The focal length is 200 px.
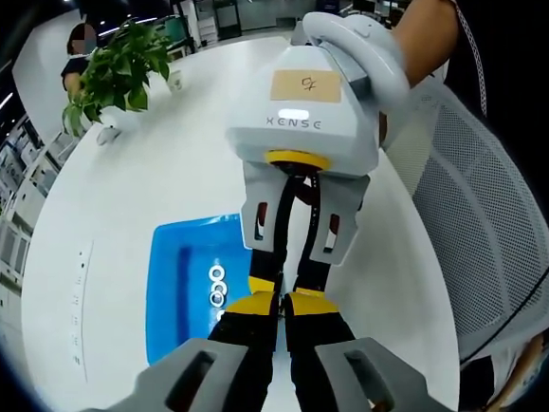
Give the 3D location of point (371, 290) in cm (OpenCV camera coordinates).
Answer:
(10.8, 9.6, 19.2)

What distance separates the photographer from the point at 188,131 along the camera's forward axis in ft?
1.357

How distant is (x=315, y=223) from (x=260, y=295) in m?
0.060

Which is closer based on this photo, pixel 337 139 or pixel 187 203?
pixel 337 139

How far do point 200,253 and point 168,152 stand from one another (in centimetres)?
26.1

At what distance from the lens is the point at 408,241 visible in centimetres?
21.6

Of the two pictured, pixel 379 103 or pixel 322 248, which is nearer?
pixel 379 103

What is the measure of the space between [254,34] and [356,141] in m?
6.177

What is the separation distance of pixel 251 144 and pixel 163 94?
832 millimetres

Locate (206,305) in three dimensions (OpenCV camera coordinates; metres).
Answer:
(-0.079, 0.114, 0.202)

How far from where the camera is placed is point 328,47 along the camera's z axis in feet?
0.214

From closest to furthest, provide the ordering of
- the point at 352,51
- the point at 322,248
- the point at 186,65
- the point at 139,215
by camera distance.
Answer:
the point at 352,51 → the point at 322,248 → the point at 139,215 → the point at 186,65

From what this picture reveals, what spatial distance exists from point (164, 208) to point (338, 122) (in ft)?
1.008

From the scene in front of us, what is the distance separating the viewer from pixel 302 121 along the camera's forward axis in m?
0.063

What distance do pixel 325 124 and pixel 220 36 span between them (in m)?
6.458

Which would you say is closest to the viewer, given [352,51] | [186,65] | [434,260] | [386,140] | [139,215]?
[352,51]

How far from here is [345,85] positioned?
61 millimetres

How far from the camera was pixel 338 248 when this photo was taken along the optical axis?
0.418ft

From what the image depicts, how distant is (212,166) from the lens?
331 millimetres

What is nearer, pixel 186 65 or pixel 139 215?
pixel 139 215

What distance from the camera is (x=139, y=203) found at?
0.306m

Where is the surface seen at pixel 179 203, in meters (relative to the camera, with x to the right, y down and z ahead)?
(-0.151, -0.003, 0.293)

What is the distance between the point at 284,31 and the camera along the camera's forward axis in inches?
147.76
